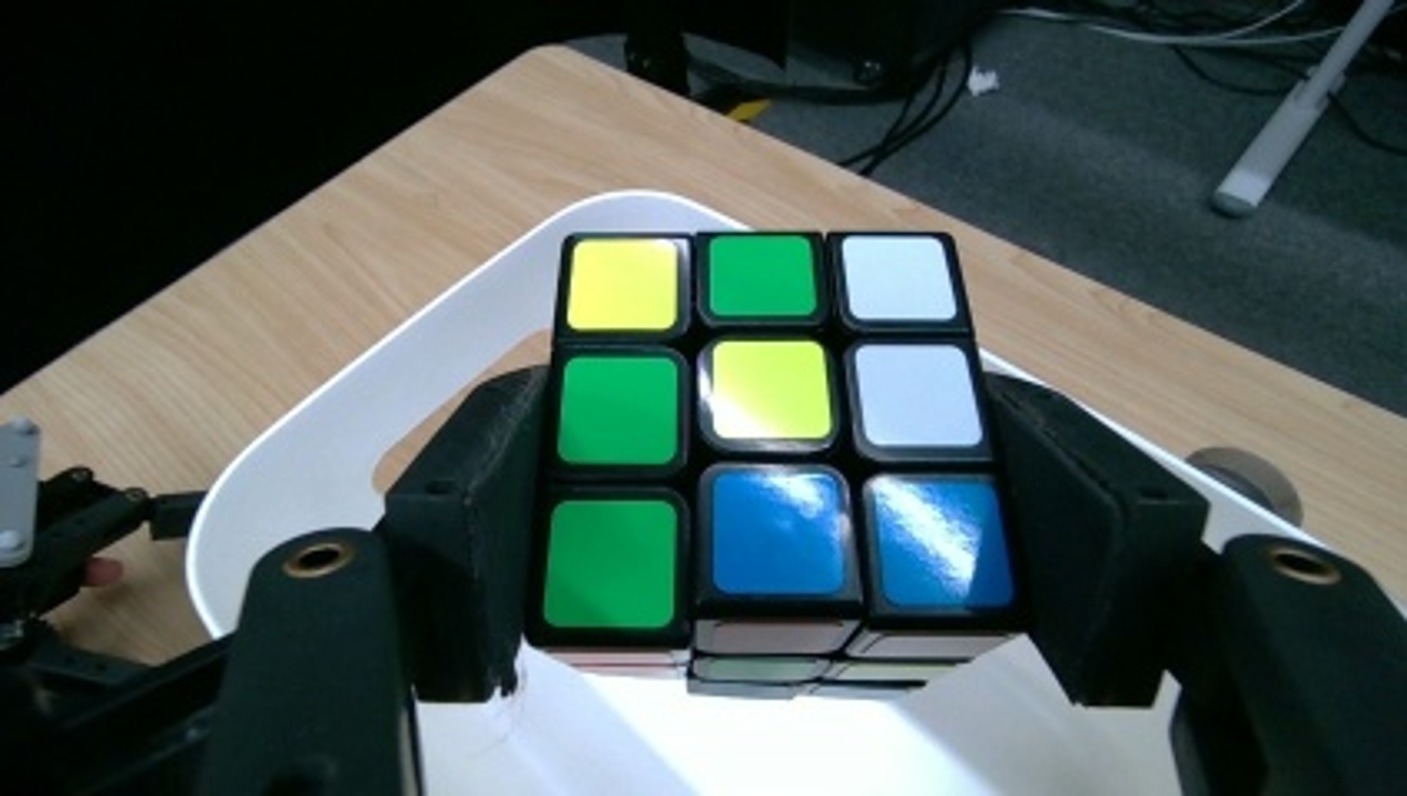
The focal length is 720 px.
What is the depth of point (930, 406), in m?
0.091
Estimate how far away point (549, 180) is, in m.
0.471
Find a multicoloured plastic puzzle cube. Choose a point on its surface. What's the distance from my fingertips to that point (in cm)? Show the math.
Where the fingertips would meet: at (759, 439), depth ≈ 11.2 cm
Multicoloured plastic puzzle cube: at (774, 529), depth ≈ 8.2 cm
Forward = object depth - fingertip depth = 8.2 - 11.2 = -3.0 cm
Right of the fingertips ≈ -0.1 cm
Down from the fingertips ≈ 0.8 cm
Total distance = √(forward² + right² + down²) = √((-3.0)² + (-0.1)² + 0.8²) = 3.1 cm
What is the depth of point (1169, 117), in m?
1.409
